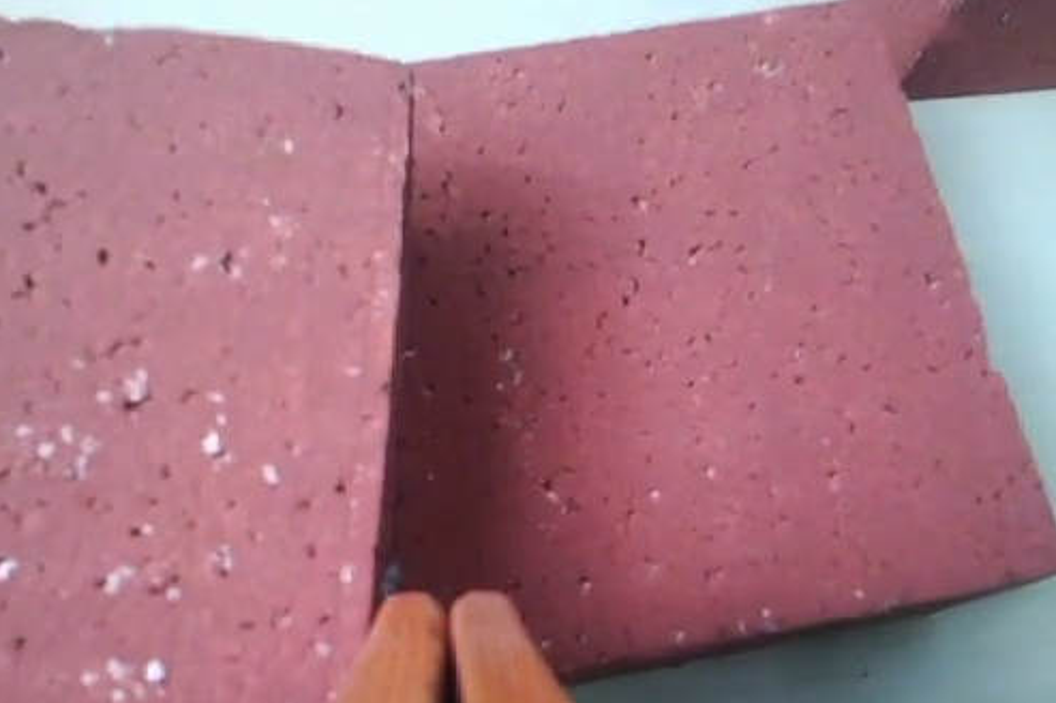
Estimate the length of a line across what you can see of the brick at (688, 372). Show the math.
Actual size: about 11.8 cm
Edges: (615, 38), (747, 643)
Apparent size = sqrt((747 - 615)^2 + (643 - 38)^2) = 619 px
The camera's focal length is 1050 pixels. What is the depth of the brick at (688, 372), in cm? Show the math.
Distance = focal length * actual size / apparent size = 1050 * 11.8 / 619 = 20.0 cm
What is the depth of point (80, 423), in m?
0.13
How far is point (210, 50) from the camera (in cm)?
14.8
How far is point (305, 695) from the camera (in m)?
0.12
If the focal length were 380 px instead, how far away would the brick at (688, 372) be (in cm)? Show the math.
Distance = focal length * actual size / apparent size = 380 * 11.8 / 619 = 7.2 cm
